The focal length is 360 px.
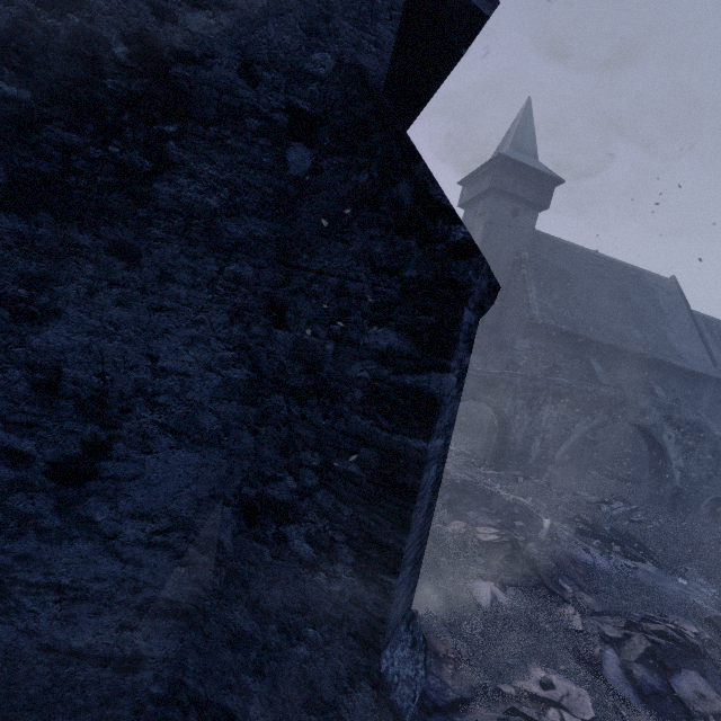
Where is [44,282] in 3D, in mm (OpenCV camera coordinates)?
(-2157, -534, 2461)

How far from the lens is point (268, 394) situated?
9.05 feet

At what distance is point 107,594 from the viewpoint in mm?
2807

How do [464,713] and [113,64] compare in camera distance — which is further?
[464,713]

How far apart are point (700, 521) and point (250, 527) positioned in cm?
2223

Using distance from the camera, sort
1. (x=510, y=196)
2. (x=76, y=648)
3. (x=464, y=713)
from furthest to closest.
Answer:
1. (x=510, y=196)
2. (x=464, y=713)
3. (x=76, y=648)

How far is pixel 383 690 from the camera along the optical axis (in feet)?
7.43

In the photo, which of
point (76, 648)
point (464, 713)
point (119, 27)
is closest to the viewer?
point (119, 27)

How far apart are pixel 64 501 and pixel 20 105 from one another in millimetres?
2704

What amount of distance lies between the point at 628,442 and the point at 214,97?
25195 mm

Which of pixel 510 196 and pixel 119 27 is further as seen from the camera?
pixel 510 196

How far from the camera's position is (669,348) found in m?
20.9

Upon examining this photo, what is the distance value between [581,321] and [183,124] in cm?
2140

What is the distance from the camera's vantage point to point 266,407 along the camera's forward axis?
276cm

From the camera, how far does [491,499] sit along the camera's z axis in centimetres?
1049

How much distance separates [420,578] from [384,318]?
6.19 m

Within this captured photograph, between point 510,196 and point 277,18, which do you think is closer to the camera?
point 277,18

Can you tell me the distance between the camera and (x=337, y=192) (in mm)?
2529

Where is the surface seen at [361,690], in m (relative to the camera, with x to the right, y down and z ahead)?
(0.00, 2.12, 2.32)

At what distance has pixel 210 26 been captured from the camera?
8.07 feet

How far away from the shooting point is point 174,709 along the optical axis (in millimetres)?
3029

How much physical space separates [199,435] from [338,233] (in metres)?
1.84

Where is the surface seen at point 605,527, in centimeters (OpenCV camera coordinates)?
(825, 563, 1213)
